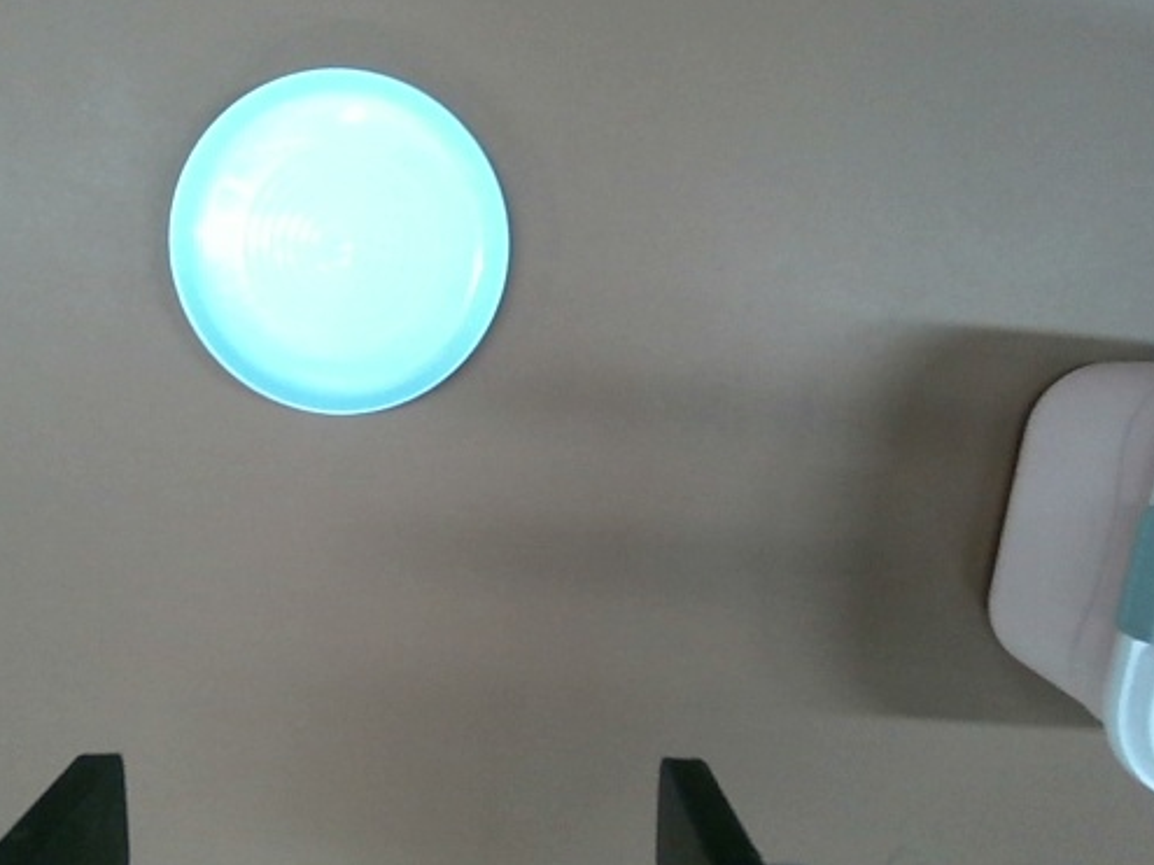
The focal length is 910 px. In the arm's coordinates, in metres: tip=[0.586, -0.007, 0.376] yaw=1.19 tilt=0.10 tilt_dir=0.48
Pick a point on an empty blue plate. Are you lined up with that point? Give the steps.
Empty blue plate: pixel (341, 241)
Going straight down, the gripper lands at: (381, 475)
Gap right in the picture ≈ -0.019 m
Gap up in the picture ≈ 0.134 m
Picture right, in the arm's axes = (cos(yaw), sin(yaw)) = (cos(1.19), sin(1.19)) = (0.372, 0.928)
Picture up, in the arm's axes = (-sin(yaw), cos(yaw)) = (-0.928, 0.372)
Move = gap right × picture right + gap up × picture up = -0.019 × (0.372, 0.928) + 0.134 × (-0.928, 0.372) = (-0.131, 0.032) m
Target = tip + move = (0.586, -0.007) + (-0.131, 0.032) = (0.455, 0.025) m
Distance to move = √((-0.131)² + 0.032²) = 0.135 m
Lined up (within 0.02 m)? 0.135 ≥ 0.02, so no
